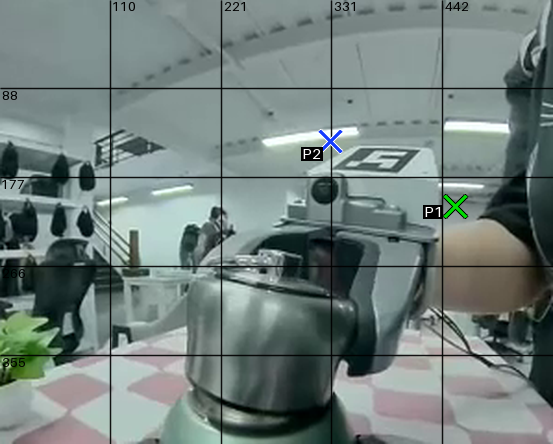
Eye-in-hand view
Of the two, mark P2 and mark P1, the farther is mark P1.
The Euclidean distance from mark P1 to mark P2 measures 307 cm.
